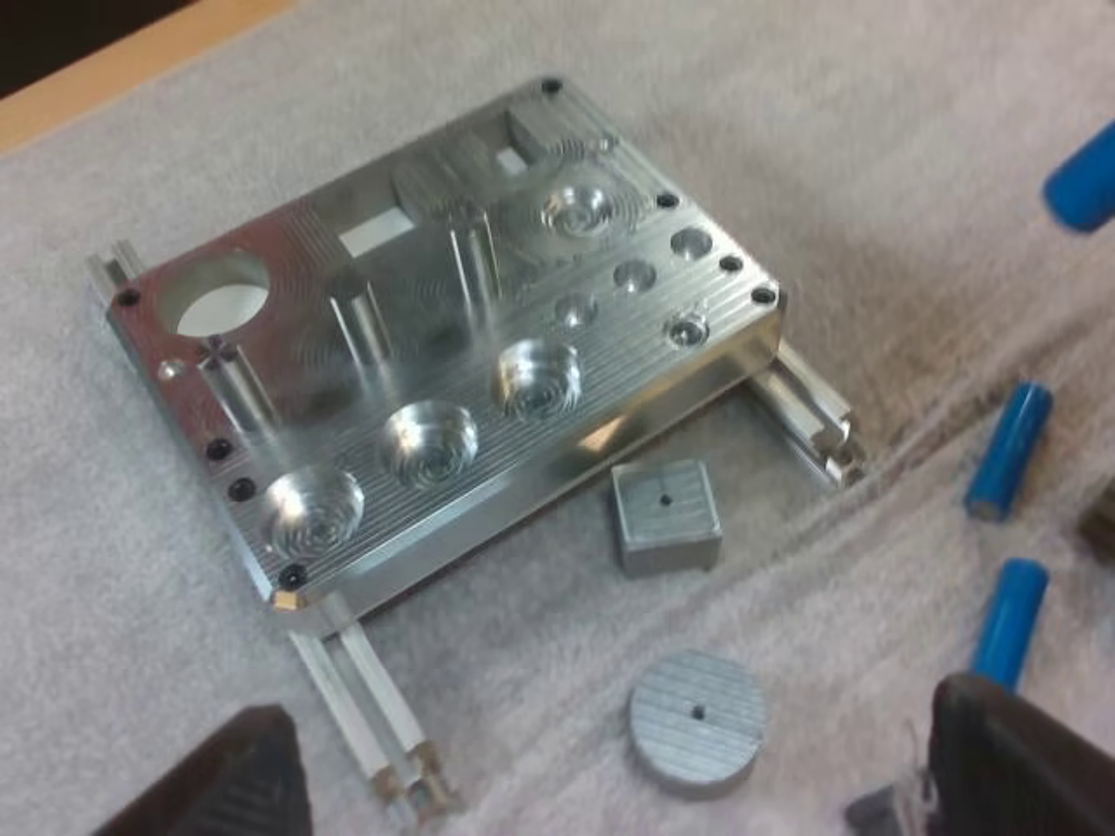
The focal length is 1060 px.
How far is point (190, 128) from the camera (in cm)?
60.6
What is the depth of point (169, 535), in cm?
46.9
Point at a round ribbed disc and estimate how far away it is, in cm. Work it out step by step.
Pixel: (699, 713)
Opposite edges: (664, 784), (726, 660)
Span in the image = √((726 − 664)² + (784 − 660)²) = 139 px
Actual span ≈ 5.1 cm
Distance = focal length × actual span / span in the image = 1060 × 5.1 / 139 = 38.9 cm
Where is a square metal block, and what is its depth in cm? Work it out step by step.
Pixel: (668, 518)
Opposite edges: (662, 466), (673, 570)
Span in the image = √((673 − 662)² + (570 − 466)²) = 105 px
Actual span ≈ 4.3 cm
Distance = focal length × actual span / span in the image = 1060 × 4.3 / 105 = 43.4 cm
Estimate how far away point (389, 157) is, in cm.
50.5
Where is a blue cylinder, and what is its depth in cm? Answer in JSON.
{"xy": [997, 483], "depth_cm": 44.7}
